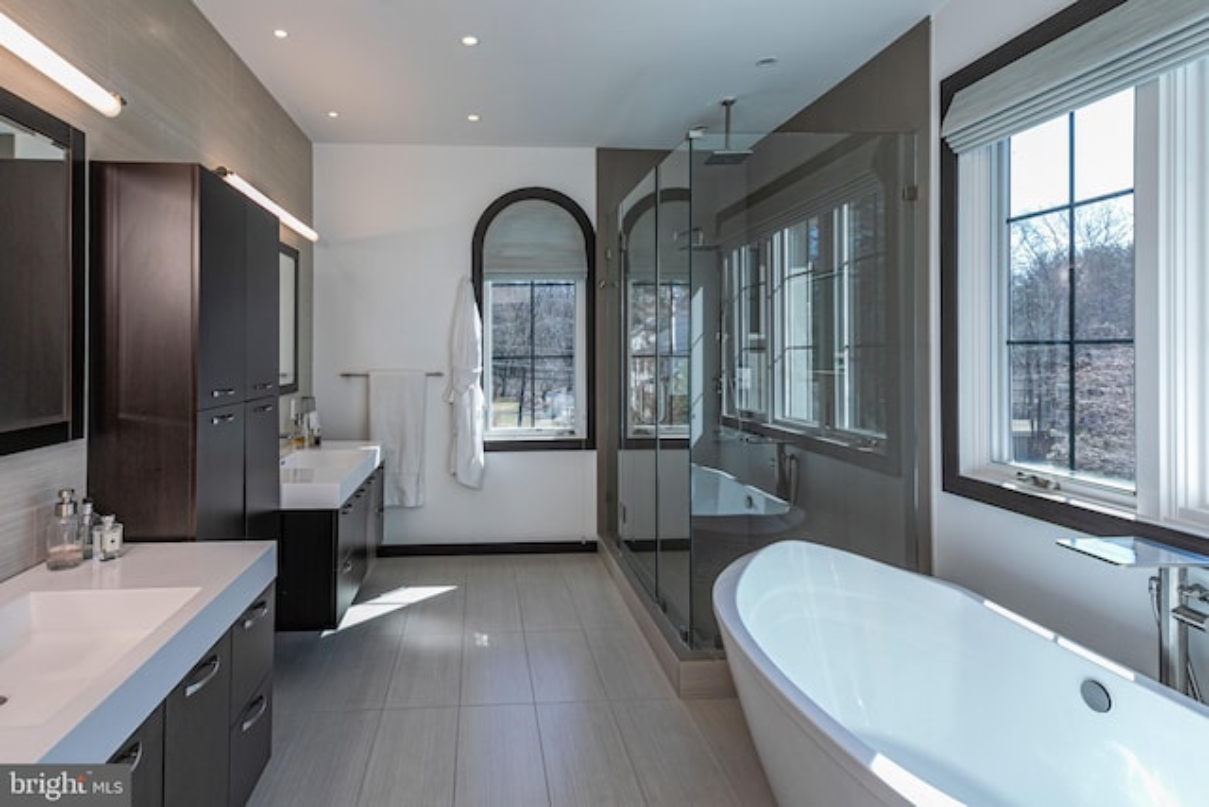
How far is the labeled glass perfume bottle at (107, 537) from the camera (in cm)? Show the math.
Opposite edges: (107, 515), (107, 560)
Real size ≈ 12.3 cm
Size in the image = 560 - 515 = 45 px
Focal length ≈ 760 px
Distance = focal length × real size / size in the image = 760 × 12.3 / 45 = 207.7 cm
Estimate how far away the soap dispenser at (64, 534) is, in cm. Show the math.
Opposite edges: (64, 488), (64, 569)
Real size ≈ 21.0 cm
Size in the image = 569 - 488 = 81 px
Distance = focal length × real size / size in the image = 760 × 21.0 / 81 = 197.0 cm
